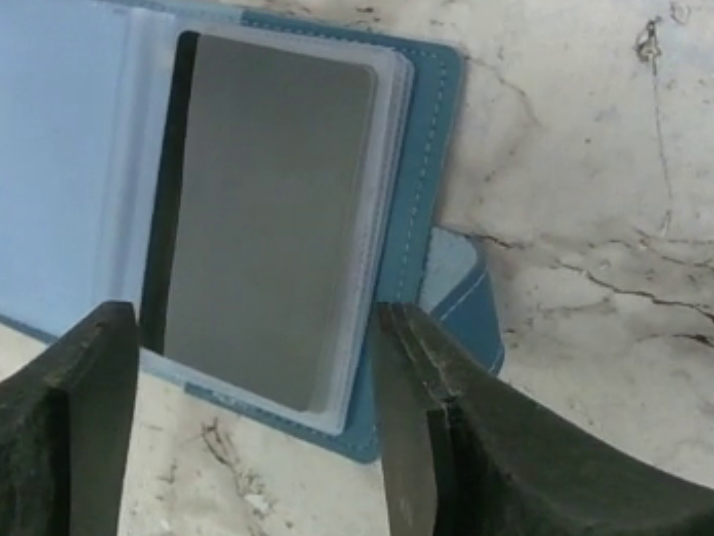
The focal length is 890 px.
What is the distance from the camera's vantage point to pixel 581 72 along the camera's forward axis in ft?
0.63

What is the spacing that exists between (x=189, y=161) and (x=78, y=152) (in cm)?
3.5

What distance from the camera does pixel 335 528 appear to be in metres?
0.24

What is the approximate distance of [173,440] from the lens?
0.828 ft

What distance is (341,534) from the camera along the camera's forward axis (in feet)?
0.77

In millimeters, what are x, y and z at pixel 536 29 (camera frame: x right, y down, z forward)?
(39, -52, 193)

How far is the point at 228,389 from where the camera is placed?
23.0 centimetres

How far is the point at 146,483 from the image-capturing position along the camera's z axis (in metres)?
0.26

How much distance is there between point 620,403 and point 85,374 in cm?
13.1

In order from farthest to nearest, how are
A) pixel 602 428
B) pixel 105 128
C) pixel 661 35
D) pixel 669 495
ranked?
pixel 105 128, pixel 602 428, pixel 661 35, pixel 669 495

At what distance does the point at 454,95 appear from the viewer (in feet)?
0.66

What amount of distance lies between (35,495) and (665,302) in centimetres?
14.4

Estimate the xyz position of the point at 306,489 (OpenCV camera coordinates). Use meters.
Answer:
(-0.014, 0.058, 0.238)

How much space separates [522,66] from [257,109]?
6.2 centimetres

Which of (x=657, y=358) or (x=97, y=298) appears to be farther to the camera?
(x=97, y=298)

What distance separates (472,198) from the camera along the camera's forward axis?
20.6 centimetres

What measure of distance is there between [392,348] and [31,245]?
0.15m

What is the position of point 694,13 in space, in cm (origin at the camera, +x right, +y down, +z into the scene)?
(6.8, -5.2, 18.1)

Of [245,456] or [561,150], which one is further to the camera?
[245,456]

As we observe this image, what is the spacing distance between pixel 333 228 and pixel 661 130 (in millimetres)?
75

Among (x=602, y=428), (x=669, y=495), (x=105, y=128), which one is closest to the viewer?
(x=669, y=495)

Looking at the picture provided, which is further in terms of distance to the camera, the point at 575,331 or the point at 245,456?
the point at 245,456

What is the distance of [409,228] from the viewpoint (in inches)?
8.12
